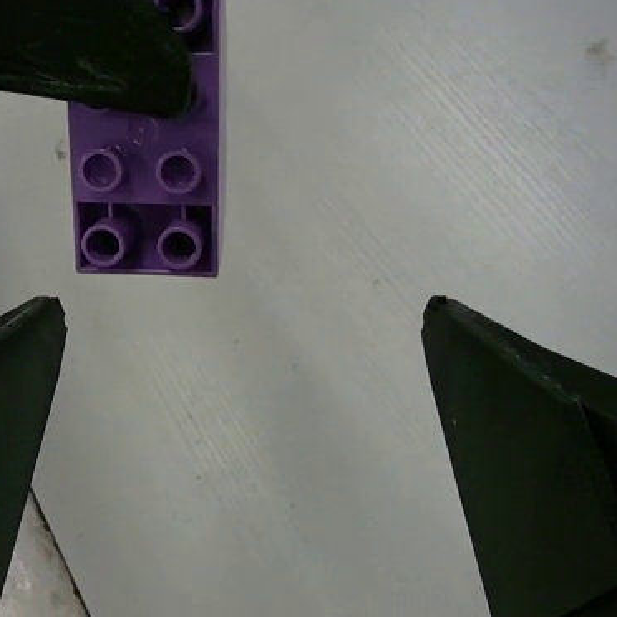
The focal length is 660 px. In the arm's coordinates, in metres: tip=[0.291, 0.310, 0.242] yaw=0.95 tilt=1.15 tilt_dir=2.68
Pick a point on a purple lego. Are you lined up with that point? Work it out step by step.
Purple lego: pixel (148, 176)
Where the gripper would land, going straight down: (390, 363)
Offset right in the image ≈ -0.009 m
Offset up in the image ≈ 0.025 m
Image right, in the arm's axes = (cos(yaw), sin(yaw)) = (cos(0.95), sin(0.95)) = (0.582, 0.813)
Image up, in the arm's axes = (-sin(yaw), cos(yaw)) = (-0.813, 0.582)
Move = offset right × image right + offset up × image up = -0.009 × (0.582, 0.813) + 0.025 × (-0.813, 0.582) = (-0.026, 0.007) m
New position = tip + move = (0.291, 0.310) + (-0.026, 0.007) = (0.265, 0.317) m
Distance to move = √((-0.026)² + 0.007²) = 0.027 m
Lined up (within 0.02 m)? 0.027 ≥ 0.02, so no
